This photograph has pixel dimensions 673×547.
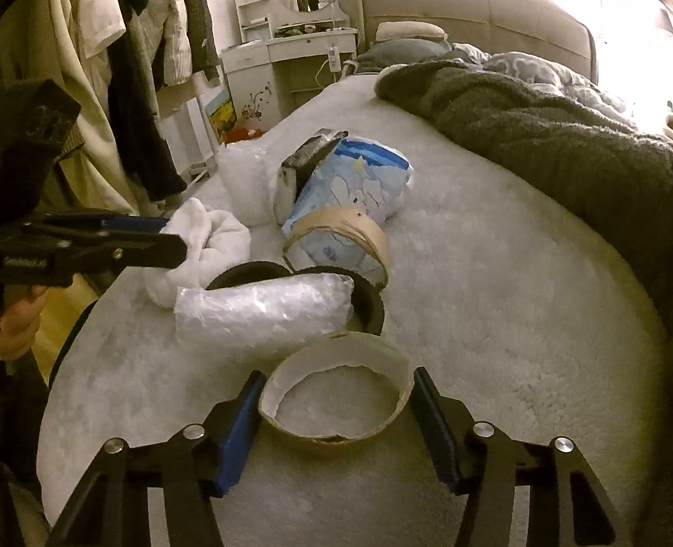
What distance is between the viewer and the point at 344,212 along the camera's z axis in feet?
0.438

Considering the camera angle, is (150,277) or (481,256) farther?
(481,256)

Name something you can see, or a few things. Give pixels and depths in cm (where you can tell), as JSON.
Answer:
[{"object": "bubble-wrap roll", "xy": [263, 310], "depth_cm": 10.1}, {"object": "black ring", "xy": [372, 310]}, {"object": "cardboard ring", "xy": [287, 429]}, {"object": "blue printed packet", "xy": [363, 181], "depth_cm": 15.2}, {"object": "white dresser", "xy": [282, 63], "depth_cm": 139.2}]

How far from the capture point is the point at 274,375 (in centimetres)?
10.0

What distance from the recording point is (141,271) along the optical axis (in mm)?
198

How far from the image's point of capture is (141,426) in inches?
4.09

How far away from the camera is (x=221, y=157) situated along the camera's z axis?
0.182 meters

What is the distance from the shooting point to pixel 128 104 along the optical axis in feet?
1.611

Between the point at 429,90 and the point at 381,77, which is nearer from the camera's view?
the point at 429,90

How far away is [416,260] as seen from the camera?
16.8cm

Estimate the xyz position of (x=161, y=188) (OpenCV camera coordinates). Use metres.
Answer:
(-0.467, -0.238, 0.660)

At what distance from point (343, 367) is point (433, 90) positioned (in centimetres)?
40.2

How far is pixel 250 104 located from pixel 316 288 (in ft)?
6.026

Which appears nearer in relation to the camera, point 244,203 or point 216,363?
point 216,363

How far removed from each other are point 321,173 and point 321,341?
11.0 cm

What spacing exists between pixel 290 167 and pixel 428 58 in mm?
1126

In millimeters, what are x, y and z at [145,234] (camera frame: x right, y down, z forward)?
(-98, -22, 127)

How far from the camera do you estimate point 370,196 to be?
15.0cm
